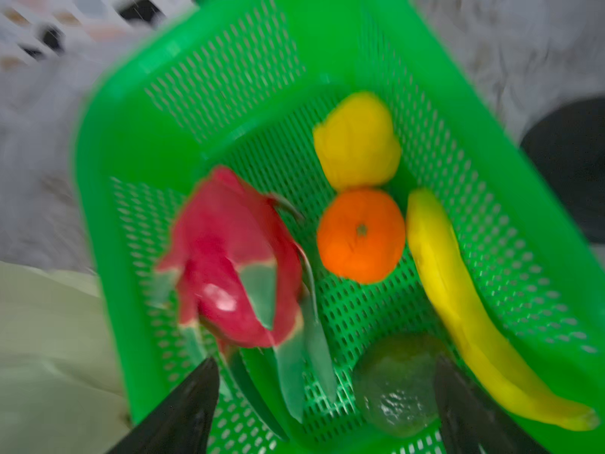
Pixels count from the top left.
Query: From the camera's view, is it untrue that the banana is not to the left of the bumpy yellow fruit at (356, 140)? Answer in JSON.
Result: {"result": "no"}
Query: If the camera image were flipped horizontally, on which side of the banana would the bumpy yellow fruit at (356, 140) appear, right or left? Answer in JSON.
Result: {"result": "right"}
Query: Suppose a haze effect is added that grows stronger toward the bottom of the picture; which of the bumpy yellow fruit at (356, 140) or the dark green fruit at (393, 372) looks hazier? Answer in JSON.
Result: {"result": "the dark green fruit"}
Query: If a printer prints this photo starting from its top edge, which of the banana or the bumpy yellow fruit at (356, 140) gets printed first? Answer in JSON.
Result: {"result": "the bumpy yellow fruit"}
